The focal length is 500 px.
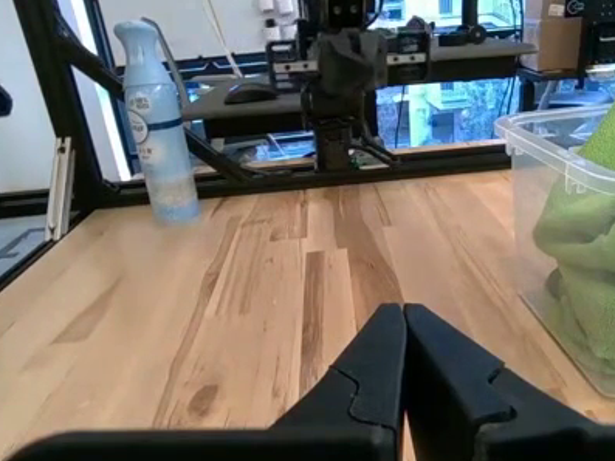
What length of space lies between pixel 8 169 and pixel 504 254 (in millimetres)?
3538

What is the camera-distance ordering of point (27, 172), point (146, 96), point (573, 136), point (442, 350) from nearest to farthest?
point (442, 350) → point (573, 136) → point (146, 96) → point (27, 172)

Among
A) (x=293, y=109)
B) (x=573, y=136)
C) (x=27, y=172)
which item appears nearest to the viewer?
(x=573, y=136)

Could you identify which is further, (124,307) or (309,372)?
(124,307)

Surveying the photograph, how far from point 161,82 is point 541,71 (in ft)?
7.210

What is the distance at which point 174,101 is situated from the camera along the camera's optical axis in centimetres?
63.6

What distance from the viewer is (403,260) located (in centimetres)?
50.4

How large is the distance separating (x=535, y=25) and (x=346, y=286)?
2307 mm

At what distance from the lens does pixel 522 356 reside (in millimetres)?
343

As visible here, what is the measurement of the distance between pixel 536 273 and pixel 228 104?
0.932 meters

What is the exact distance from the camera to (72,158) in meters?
0.735

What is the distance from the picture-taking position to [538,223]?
35.8cm

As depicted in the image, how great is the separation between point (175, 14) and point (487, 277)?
346.9 centimetres

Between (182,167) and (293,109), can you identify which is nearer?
(182,167)

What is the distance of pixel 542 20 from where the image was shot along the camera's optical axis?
2211mm

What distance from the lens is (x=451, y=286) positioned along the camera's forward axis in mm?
444

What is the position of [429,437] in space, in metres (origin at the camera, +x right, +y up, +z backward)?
(0.020, -0.033, -0.078)

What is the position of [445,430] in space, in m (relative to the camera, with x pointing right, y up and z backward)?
(0.020, -0.029, -0.069)

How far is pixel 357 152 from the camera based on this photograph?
790mm

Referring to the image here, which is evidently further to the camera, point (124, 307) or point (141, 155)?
point (141, 155)

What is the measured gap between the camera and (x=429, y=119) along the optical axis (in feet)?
11.085

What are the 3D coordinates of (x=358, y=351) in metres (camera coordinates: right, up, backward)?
(0.008, -0.019, -0.080)

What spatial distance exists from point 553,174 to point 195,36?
355.7 cm
